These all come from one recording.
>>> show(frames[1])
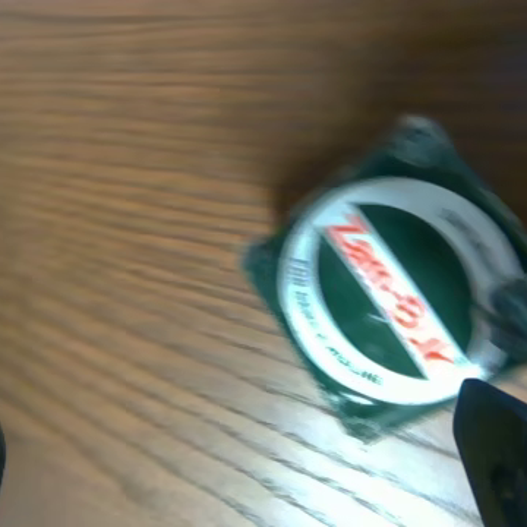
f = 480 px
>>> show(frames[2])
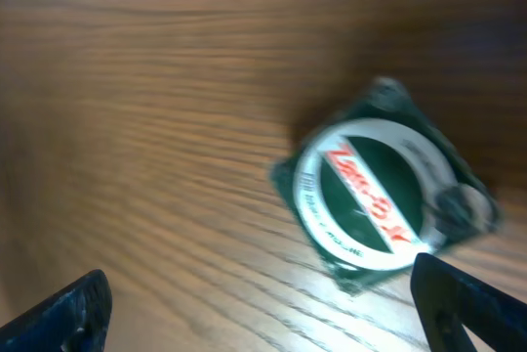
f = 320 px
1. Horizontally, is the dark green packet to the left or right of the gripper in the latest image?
right
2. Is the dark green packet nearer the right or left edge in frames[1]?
right
